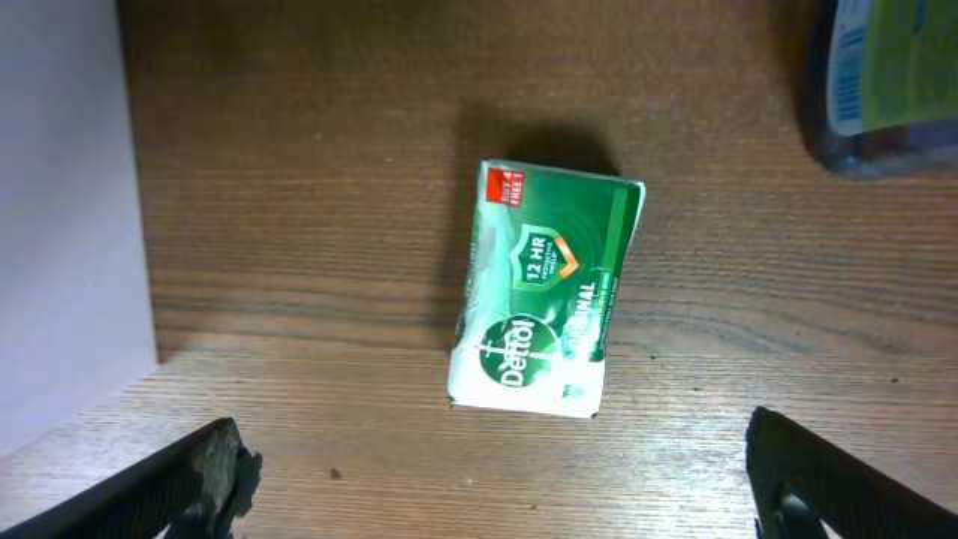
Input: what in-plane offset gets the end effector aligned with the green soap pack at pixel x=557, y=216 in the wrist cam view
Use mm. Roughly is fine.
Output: right 27, up 20
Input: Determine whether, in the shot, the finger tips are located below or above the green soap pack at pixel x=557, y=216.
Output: below
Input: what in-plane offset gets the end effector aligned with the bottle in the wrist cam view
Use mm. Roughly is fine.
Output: right 114, up 54
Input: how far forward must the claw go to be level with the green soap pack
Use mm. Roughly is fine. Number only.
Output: 80
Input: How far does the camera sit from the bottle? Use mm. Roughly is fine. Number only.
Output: 136
